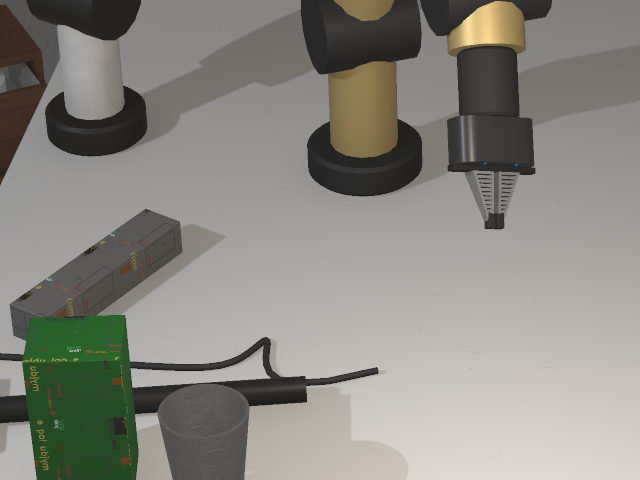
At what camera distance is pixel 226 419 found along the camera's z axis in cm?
218.6

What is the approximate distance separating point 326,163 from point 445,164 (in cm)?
14.0

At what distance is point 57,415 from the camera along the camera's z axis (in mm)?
2161

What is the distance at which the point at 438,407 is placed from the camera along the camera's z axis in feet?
7.592

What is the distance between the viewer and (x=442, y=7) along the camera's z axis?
89.76 inches

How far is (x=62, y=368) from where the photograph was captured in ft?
7.000

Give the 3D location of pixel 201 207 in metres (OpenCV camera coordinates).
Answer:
(-0.126, -0.035, 2.629)

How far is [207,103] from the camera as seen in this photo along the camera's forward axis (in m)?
2.818

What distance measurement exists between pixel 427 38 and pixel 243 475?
899mm

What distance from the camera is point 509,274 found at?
2.499 metres

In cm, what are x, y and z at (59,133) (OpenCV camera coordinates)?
(-28.7, -11.7, 272.3)

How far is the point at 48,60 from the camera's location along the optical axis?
15.122 ft

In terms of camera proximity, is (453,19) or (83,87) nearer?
(453,19)

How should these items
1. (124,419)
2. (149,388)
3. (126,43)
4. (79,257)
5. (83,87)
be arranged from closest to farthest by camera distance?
(124,419)
(149,388)
(79,257)
(83,87)
(126,43)

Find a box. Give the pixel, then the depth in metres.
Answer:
(102, 271), 2.460 metres

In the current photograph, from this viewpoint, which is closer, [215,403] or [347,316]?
[215,403]

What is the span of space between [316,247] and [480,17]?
385 millimetres

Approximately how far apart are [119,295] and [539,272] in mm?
424
